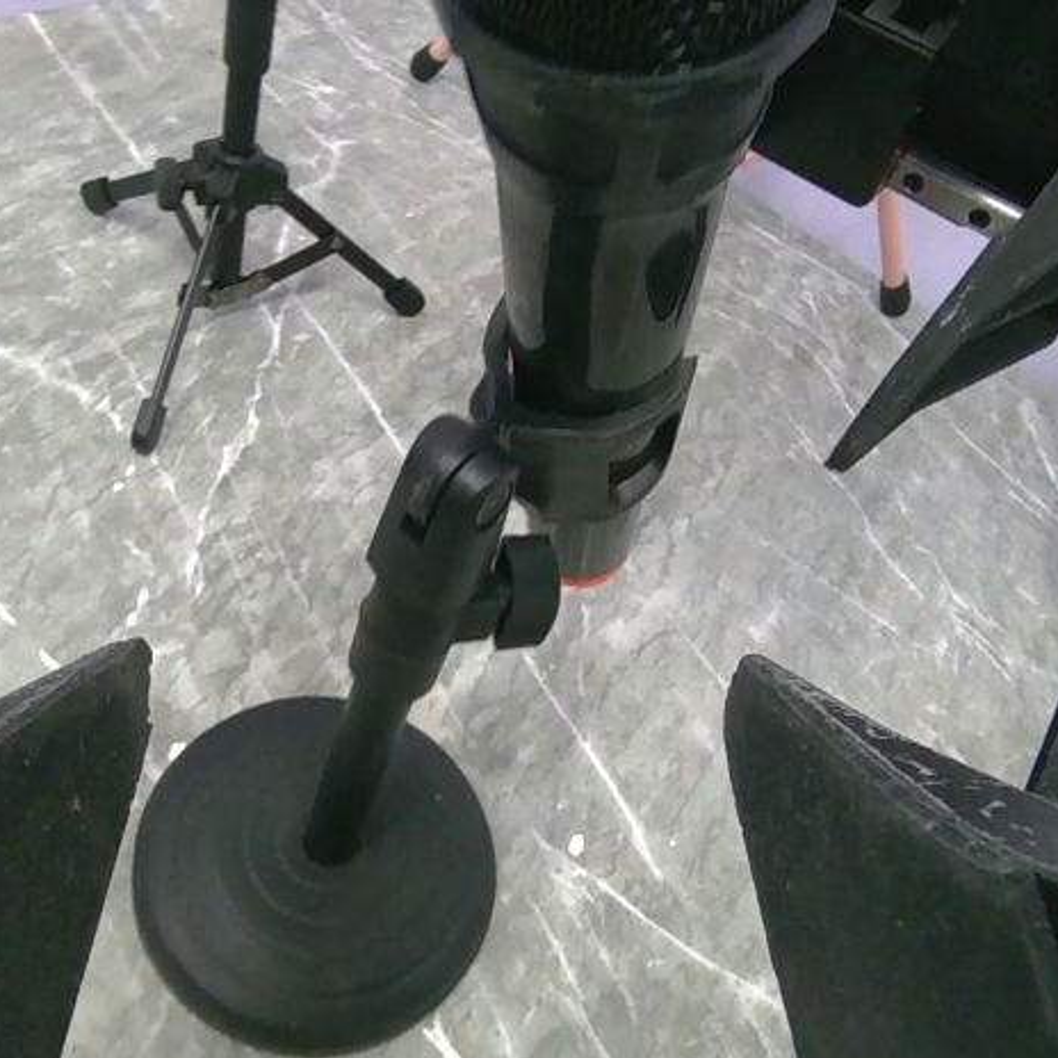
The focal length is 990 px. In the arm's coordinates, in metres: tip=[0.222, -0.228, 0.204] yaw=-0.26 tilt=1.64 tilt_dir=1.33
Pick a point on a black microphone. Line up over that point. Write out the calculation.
Black microphone: pixel (623, 85)
Going straight down, the gripper lands at: (288, 1037)
Offset right in the image ≈ 0.002 m
Offset up in the image ≈ 0.026 m
Image right, in the arm's axes = (cos(yaw), sin(yaw)) = (cos(-0.26), sin(-0.26)) = (0.966, -0.257)
Image up, in the arm's axes = (-sin(yaw), cos(yaw)) = (0.257, 0.966)
Move = offset right × image right + offset up × image up = 0.002 × (0.966, -0.257) + 0.026 × (0.257, 0.966) = (0.009, 0.025) m
Target = tip + move = (0.222, -0.228) + (0.009, 0.025) = (0.231, -0.203) m
Length of the move = √(0.009² + 0.025²) = 0.027 m
Lined up already (within 0.02 m)? 0.027 ≥ 0.02, so no
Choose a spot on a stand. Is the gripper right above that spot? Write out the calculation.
Stand: pixel (226, 176)
Going straight down, the gripper lands at: (288, 1037)
Offset right in the image ≈ -0.079 m
Offset up in the image ≈ 0.303 m
Image right, in the arm's axes = (cos(yaw), sin(yaw)) = (cos(-0.26), sin(-0.26)) = (0.966, -0.257)
Image up, in the arm's axes = (-sin(yaw), cos(yaw)) = (0.257, 0.966)
Move = offset right × image right + offset up × image up = -0.079 × (0.966, -0.257) + 0.303 × (0.257, 0.966) = (0.002, 0.313) m
Target = tip + move = (0.222, -0.228) + (0.002, 0.313) = (0.224, 0.085) m
Length of the move = √(0.002² + 0.313²) = 0.313 m
Lined up (within 0.02 m)? 0.313 ≥ 0.02, so no
